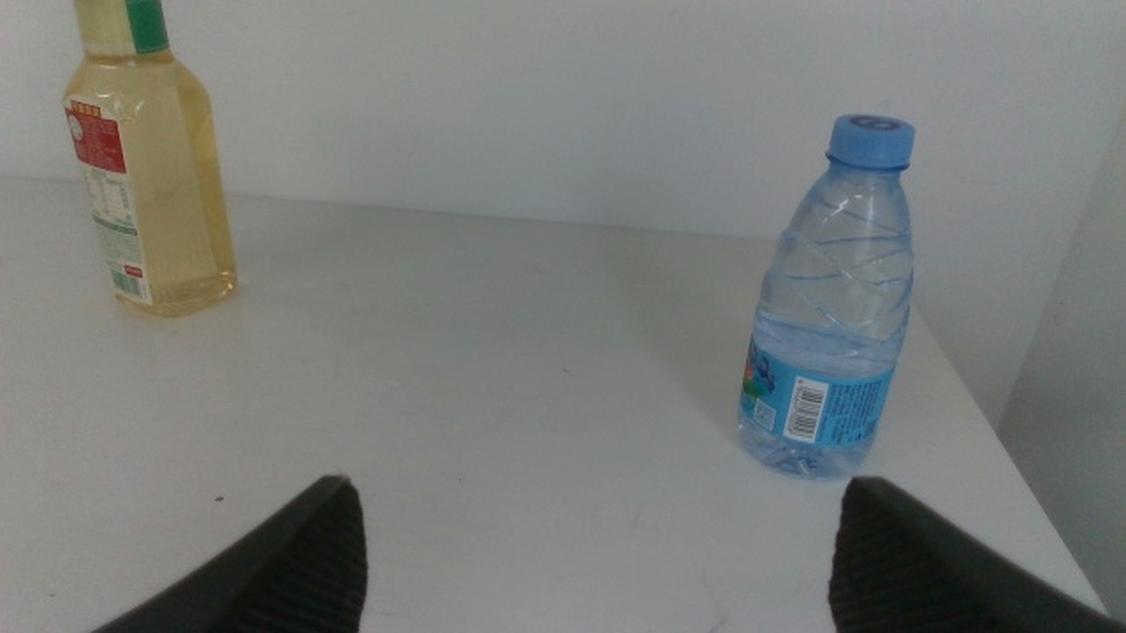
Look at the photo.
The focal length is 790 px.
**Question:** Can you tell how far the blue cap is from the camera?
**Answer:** approx. 31.5 cm

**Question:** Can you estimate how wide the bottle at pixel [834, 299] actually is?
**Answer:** approx. 6.3 cm

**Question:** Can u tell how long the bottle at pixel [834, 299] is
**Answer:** approx. 16.7 cm

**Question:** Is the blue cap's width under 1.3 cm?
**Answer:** no

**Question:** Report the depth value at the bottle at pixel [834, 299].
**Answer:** approx. 34.3 cm

